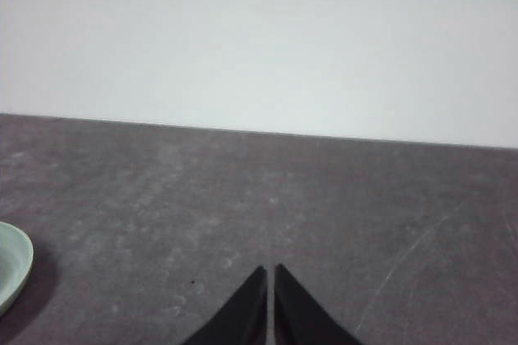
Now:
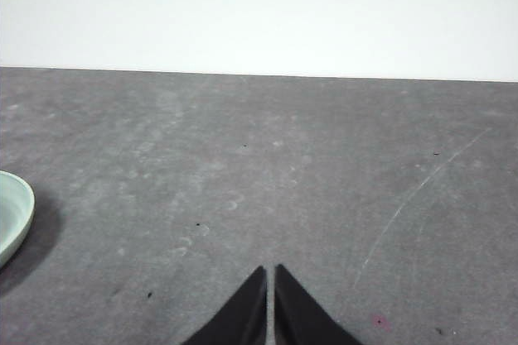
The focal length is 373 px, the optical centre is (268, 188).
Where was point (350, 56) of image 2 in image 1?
[344, 118]
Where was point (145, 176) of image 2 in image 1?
[143, 230]
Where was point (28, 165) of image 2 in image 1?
[28, 216]
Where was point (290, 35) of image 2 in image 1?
[288, 96]
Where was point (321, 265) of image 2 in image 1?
hidden
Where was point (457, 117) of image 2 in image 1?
[445, 180]
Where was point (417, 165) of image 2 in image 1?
[408, 227]
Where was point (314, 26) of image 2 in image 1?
[311, 89]
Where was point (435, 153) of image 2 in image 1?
[425, 216]
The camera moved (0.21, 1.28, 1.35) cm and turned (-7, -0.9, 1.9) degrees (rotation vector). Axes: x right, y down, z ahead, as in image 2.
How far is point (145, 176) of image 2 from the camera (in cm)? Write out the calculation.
Same point in image 1: (143, 230)
Lens distortion: small
Corrected for the turn = (143, 230) rotated by (7, 0.9, -1.9) degrees = (151, 188)
Shift in y = 188 - 176 = 12 px
Pixels from centre = 188 - 188 = 0 px
Depth = (focal length · move down - pixels from centre · move ahead) / shift = (373 · 1.28 - 0 · 1.35) / 12 = (477.44 - 0) / 12 = 477.44 / 12 = 39.8 cm
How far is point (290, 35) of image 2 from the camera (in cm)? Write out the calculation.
Same point in image 1: (288, 96)
Lens distortion: small
Corrected for the turn = (288, 96) rotated by (7, 0.9, -1.9) degrees = (291, 45)
Shift in y = 45 - 35 = 10 px
Pixels from centre = 45 - 188 = -143 px
Depth = (focal length · move down - pixels from centre · move ahead) / shift = (373 · 1.28 - (-143) · 1.35) / 10 = (477.44 - (-193.05)) / 10 = 670.49 / 10 = 67.0 cm
